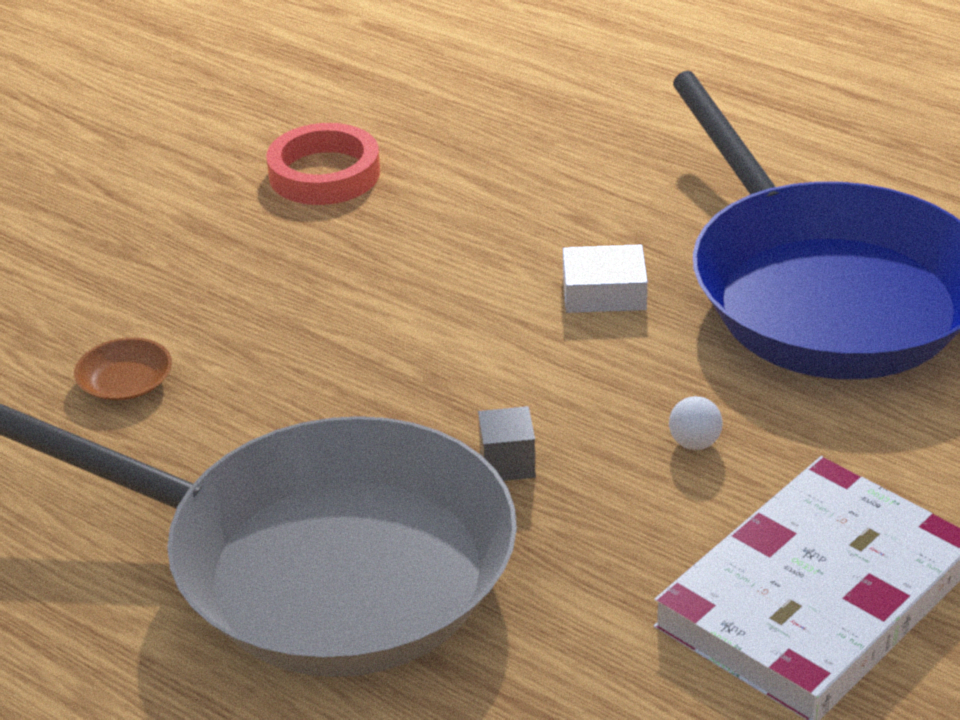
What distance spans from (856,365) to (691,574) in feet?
0.881

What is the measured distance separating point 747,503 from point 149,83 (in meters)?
0.825

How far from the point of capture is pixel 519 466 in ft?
4.612

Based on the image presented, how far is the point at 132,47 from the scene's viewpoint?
77.04 inches

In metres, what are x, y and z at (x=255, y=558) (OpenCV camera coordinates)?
(-0.159, 0.141, 1.351)

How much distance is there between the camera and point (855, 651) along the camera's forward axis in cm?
123.2

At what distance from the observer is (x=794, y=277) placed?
1.595 metres

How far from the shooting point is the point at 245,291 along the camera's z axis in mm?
1613

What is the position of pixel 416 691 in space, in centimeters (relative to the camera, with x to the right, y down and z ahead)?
(-4.2, 21.8, 125.3)

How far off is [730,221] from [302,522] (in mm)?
471

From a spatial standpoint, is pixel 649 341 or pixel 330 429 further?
pixel 649 341

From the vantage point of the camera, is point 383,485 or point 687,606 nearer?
point 687,606

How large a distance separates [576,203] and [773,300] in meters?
0.223

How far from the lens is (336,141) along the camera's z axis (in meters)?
1.775

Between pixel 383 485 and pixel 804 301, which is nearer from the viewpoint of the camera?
pixel 383 485

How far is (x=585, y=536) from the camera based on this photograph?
53.67 inches

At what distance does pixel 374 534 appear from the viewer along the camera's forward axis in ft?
4.483
